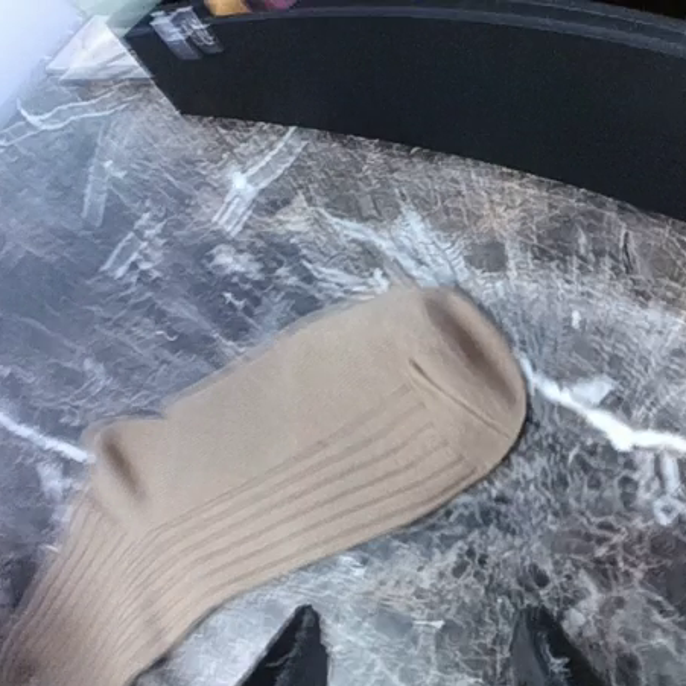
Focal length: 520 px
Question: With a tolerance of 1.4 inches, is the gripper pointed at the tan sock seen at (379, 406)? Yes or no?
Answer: yes

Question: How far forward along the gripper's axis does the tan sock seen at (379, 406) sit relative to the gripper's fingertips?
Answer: 8.1 centimetres

